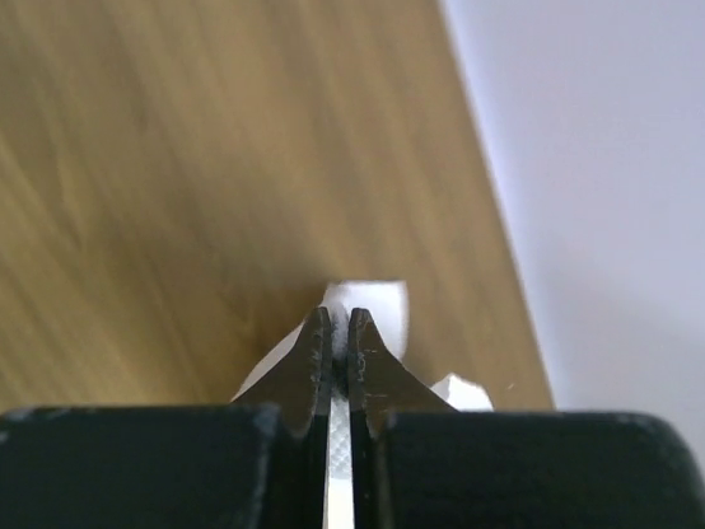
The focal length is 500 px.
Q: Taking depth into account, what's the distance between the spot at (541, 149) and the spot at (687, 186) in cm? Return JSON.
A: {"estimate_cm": 16.1}
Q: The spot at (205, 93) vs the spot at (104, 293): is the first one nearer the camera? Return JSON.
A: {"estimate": false}
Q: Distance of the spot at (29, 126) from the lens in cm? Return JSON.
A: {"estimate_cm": 27.2}
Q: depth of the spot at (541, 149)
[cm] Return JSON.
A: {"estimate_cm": 60.8}
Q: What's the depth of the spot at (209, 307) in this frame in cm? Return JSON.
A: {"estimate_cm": 34.6}
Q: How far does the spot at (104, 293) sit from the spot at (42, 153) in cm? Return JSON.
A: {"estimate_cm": 8.7}
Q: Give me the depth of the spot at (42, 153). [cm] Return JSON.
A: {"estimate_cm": 27.6}
